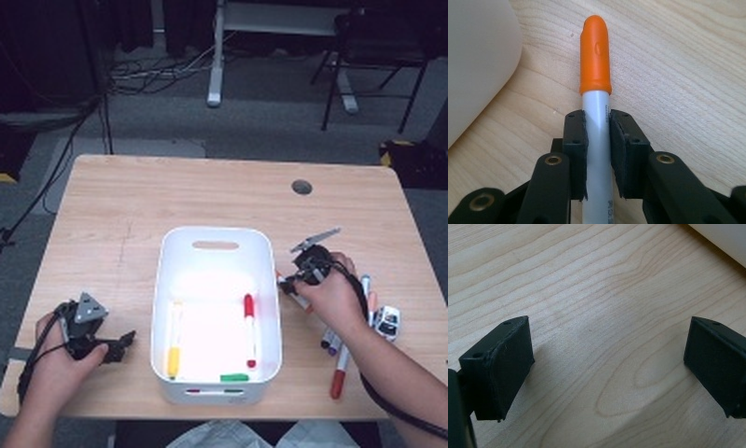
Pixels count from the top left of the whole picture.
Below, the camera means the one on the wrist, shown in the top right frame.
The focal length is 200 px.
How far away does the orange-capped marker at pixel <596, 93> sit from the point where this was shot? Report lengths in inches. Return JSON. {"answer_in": 3.7}
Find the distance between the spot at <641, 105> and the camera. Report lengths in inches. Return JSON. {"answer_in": 4.7}
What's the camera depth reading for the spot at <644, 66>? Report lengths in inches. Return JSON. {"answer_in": 5.0}
